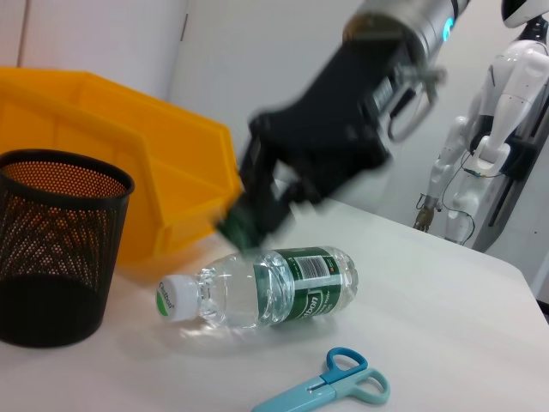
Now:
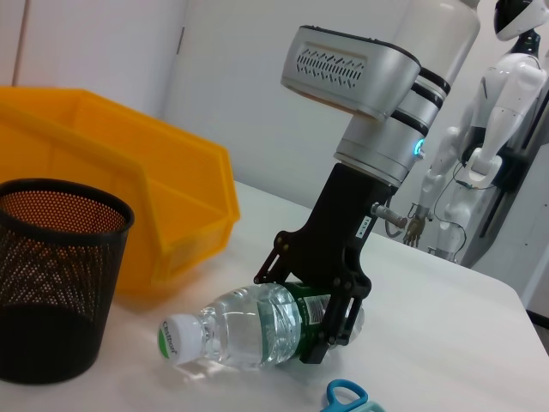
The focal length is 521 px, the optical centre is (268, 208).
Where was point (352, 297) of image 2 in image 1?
moved
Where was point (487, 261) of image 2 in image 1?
[496, 249]
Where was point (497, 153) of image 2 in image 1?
[506, 140]
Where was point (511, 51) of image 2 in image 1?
[519, 37]
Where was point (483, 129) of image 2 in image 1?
[491, 117]
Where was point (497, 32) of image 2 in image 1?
[505, 19]
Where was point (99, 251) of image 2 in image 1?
[99, 215]
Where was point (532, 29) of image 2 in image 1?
[540, 16]
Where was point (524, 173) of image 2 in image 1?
[533, 161]
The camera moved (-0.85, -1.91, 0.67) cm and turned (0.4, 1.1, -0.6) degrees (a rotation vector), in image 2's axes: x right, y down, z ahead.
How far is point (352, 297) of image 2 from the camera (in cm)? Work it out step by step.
Same point in image 1: it moved, so can't triangulate
Estimated depth ≈ 38.9 cm
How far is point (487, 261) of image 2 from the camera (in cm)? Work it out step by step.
Same point in image 1: (496, 249)
Lens distortion: small
With the camera's turn undone = (496, 249) rotated by (-0.4, -1.1, 0.6) degrees = (484, 255)
Parallax in y = 255 − 261 = -6 px, too small to triangulate
Estimated depth ≈ 195.5 cm
